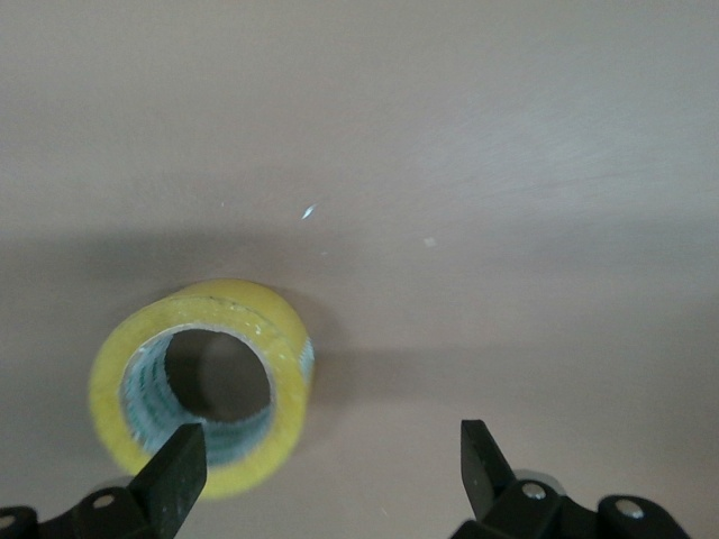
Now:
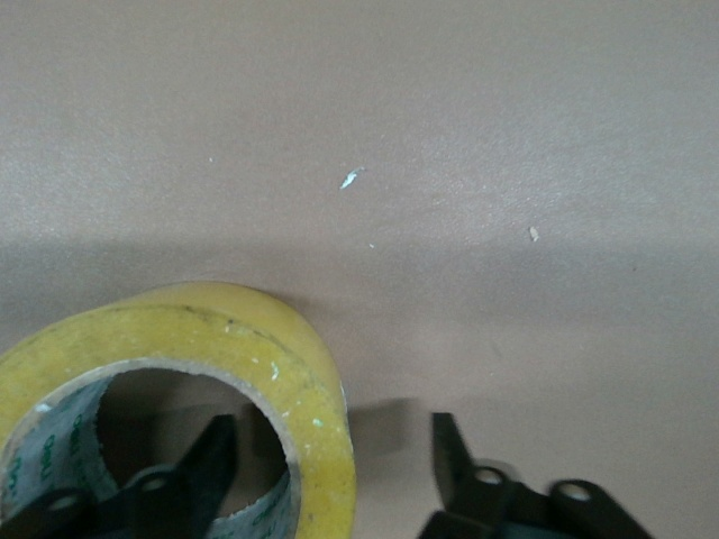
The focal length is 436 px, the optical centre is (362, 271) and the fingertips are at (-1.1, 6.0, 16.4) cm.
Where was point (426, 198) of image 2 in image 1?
[357, 221]
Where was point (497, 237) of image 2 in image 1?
[405, 244]
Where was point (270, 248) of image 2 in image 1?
[261, 257]
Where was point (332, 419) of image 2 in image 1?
[289, 354]
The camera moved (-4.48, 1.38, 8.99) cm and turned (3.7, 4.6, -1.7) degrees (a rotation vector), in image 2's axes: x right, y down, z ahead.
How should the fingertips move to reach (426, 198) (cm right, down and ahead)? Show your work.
Same point in image 1: (357, 221)
Lens distortion: small
With the camera's turn undone = (357, 221) rotated by (-3.7, -4.6, 1.7) degrees = (323, 249)
Disparity in x = 323 - 426 = -103 px
Pixels from centre = 323 - 362 = -39 px
Depth = (focal length * move right - pixels from centre * move ahead) / disparity = (436 * (-4.48) - (-39) * 8.99) / (-103) = (-1953.28 - (-350.61)) / (-103) = -1602.67 / (-103) = 15.6 cm
Right of the camera = (x - centre x) * depth / focal length = (426 - 362) * 15.6 / 436 = 2.3 cm
Down from the camera = (y - centre y) * depth / focal length = (198 - 271) * 15.6 / 436 = -2.6 cm
Offset = (right, down, depth) - fingertips = (2.3, -2.6, 15.6) - (-1.1, 6.0, 16.4) = (3.4, -8.6, -0.8) cm
Between the fingers? no
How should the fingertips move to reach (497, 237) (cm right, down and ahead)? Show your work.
Same point in image 1: (405, 244)
Lens distortion: small
With the camera's turn undone = (405, 244) rotated by (-3.7, -4.6, 1.7) degrees = (370, 273)
Disparity in x = 370 - 497 = -127 px
Pixels from centre = 370 - 362 = 8 px
Depth = (focal length * move right - pixels from centre * move ahead) / disparity = (436 * (-4.48) - 8 * 8.99) / (-127) = (-1953.28 - 71.92) / (-127) = -2025.2 / (-127) = 15.9 cm
Right of the camera = (x - centre x) * depth / focal length = (497 - 362) * 15.9 / 436 = 4.9 cm
Down from the camera = (y - centre y) * depth / focal length = (237 - 271) * 15.9 / 436 = -1.2 cm
Offset = (right, down, depth) - fingertips = (4.9, -1.2, 15.9) - (-1.1, 6.0, 16.4) = (6.0, -7.2, -0.5) cm
Between the fingers? no
